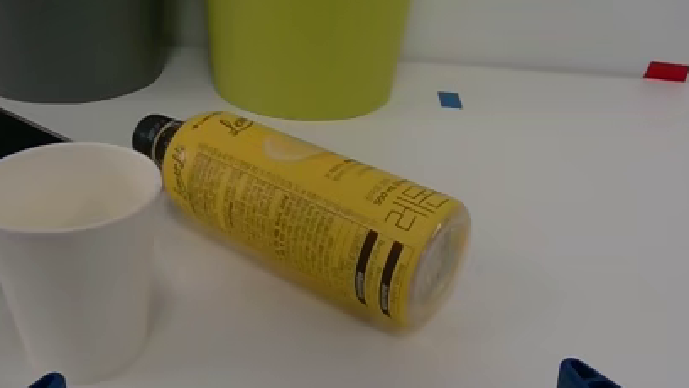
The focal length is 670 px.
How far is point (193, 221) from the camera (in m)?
0.39
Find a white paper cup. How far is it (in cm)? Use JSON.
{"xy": [71, 250], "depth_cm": 23.4}
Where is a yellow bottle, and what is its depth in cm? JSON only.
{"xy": [390, 250], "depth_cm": 28.7}
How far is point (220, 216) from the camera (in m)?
0.35
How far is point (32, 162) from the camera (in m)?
0.28
